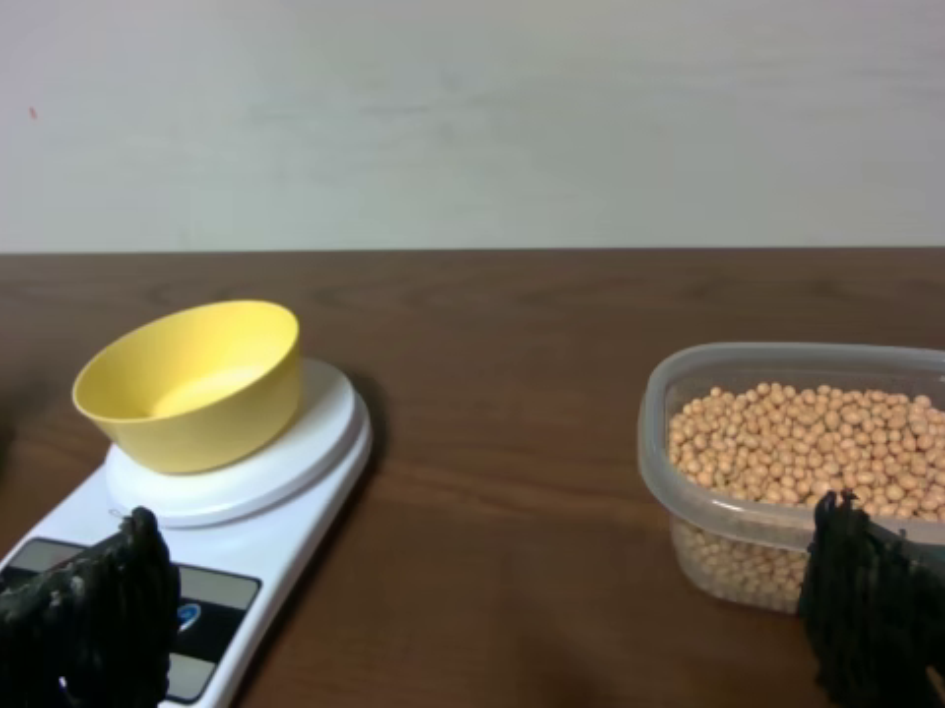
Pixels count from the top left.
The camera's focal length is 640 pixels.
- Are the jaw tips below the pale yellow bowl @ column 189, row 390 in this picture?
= yes
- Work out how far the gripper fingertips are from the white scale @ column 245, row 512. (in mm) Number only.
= 243
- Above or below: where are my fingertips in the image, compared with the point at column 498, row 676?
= above
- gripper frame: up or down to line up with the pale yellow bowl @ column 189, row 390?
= down
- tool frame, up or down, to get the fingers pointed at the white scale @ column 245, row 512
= down
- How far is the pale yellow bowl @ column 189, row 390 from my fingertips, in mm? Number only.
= 334
